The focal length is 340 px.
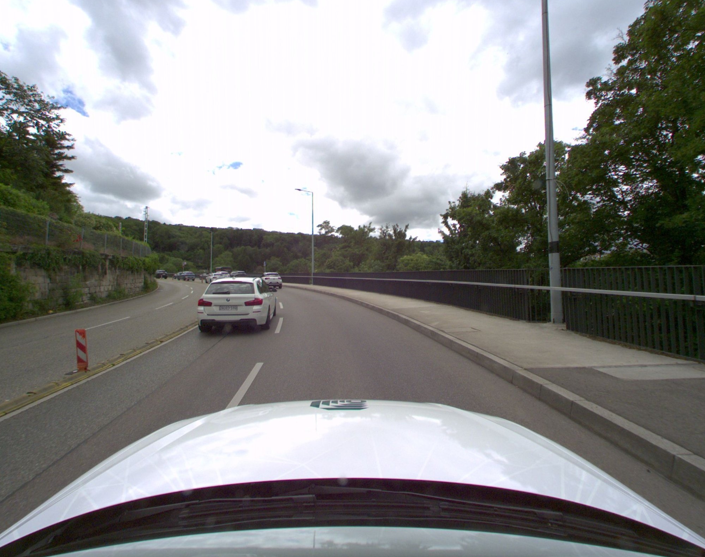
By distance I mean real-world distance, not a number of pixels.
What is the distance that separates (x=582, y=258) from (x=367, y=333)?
9.11 metres

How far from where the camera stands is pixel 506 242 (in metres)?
13.0

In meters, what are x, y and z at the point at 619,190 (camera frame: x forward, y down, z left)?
(11.11, -2.70, -8.28)

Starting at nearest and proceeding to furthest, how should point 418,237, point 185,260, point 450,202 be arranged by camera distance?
point 450,202, point 418,237, point 185,260

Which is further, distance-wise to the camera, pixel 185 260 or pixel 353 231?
pixel 185 260

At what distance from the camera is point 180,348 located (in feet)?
23.2

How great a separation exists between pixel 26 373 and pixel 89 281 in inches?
527

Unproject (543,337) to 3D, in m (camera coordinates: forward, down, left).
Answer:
(6.72, 1.10, -3.59)

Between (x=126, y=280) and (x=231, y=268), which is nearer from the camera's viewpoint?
(x=126, y=280)

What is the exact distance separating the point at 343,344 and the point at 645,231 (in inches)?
383

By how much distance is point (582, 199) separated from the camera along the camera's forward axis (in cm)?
1310

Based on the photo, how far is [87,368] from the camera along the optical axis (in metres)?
5.20

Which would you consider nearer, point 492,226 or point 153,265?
point 492,226

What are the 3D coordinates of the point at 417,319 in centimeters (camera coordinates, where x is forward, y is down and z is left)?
(952, 109, -175)

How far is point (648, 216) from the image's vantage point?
9.17 meters

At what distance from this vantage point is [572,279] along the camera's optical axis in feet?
23.9

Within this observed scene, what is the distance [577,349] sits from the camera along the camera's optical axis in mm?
5702

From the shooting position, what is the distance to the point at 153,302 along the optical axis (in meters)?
19.4

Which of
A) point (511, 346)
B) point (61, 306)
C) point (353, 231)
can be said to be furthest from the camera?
point (353, 231)

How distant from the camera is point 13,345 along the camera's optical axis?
7799mm

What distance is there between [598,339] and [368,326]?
5055 millimetres

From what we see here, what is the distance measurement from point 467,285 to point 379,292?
9.74 meters

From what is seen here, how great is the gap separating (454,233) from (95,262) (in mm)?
18740
